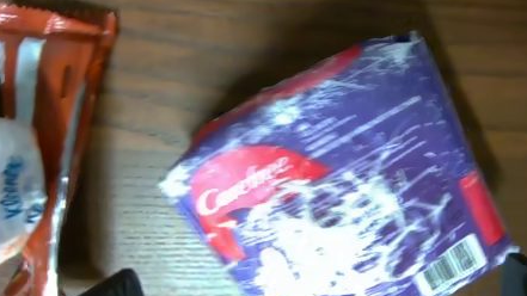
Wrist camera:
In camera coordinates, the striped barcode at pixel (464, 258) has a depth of 7 inches.
